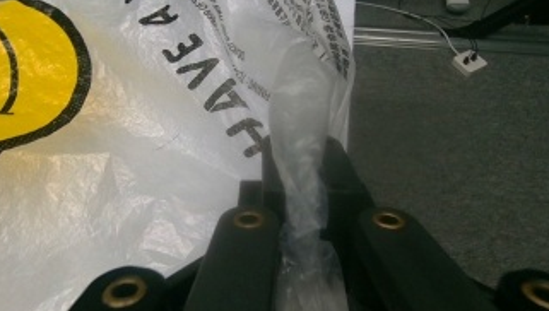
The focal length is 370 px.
less depth (point (x=476, y=224) vs the bag at (x=77, y=158)): The bag at (x=77, y=158).
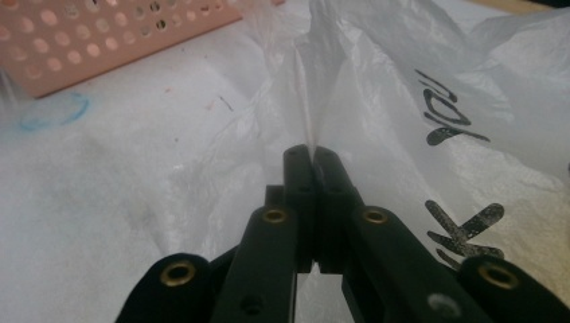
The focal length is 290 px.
less depth (point (x=46, y=182) vs point (x=182, y=240)): Point (x=182, y=240).
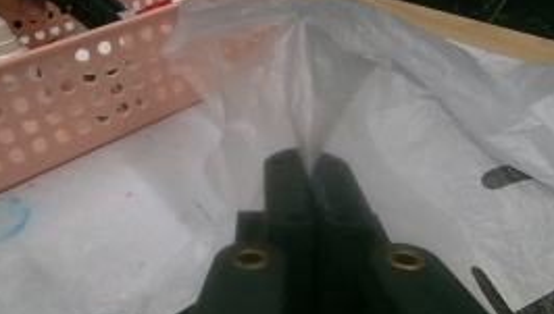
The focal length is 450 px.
less depth (point (x=3, y=115) vs point (x=286, y=215)): Point (x=286, y=215).
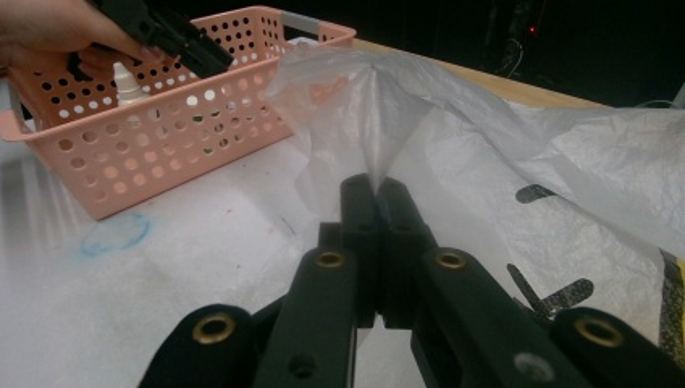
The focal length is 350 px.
less depth (point (x=54, y=361) vs point (x=152, y=102)): Point (x=54, y=361).
